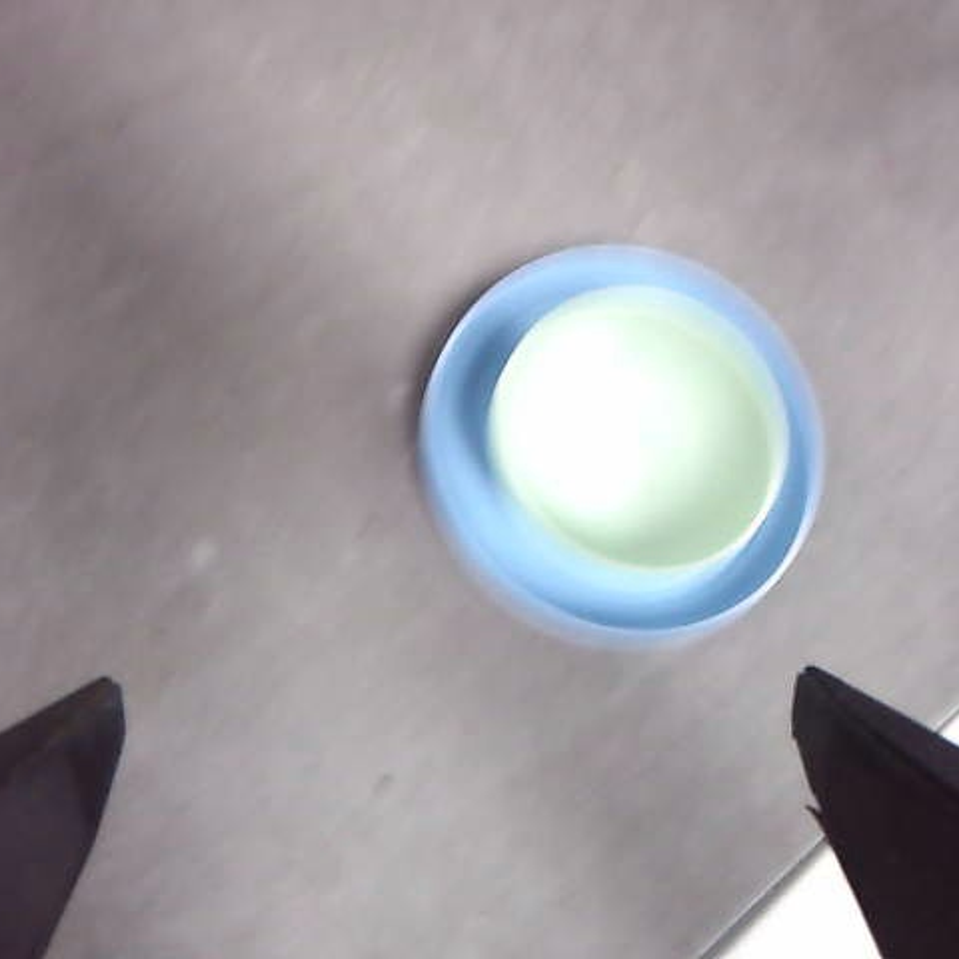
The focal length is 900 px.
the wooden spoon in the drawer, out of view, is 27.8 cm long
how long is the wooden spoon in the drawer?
27.8 cm
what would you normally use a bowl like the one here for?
holding food
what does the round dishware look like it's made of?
probably plastic
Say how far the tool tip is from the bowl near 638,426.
36.1 centimeters
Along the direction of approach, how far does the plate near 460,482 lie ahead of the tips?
31.4 centimeters
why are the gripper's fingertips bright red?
they aren't red, they're black
